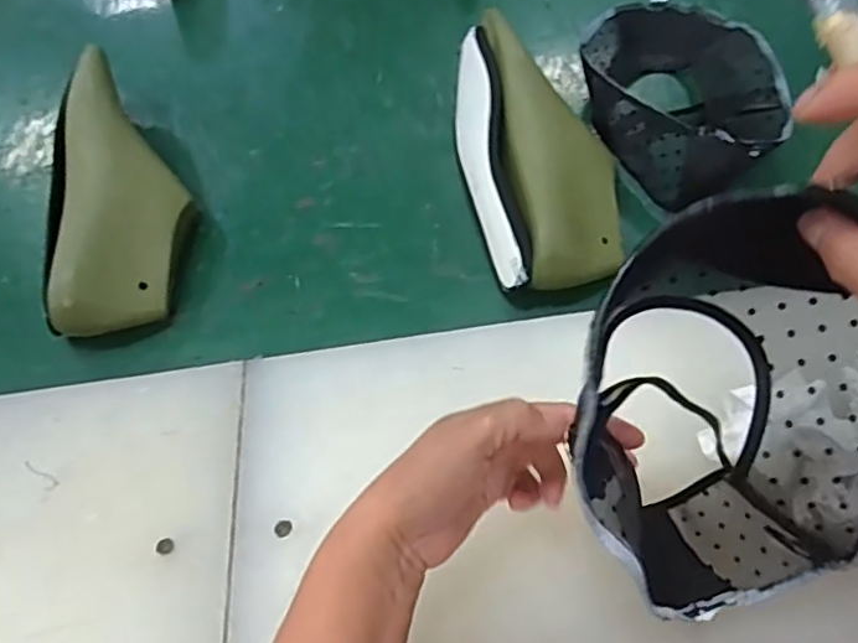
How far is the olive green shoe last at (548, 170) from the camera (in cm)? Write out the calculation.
Edges: (484, 10), (577, 286)
Real size ~ 25.7 cm
Size in the image = sqrt((577 - 484)**2 + (286 - 10)**2) = 291 px
Focal length ~ 710 px
Distance from the camera = focal length * real size / size in the image = 710 * 25.7 / 291 = 62.7 cm
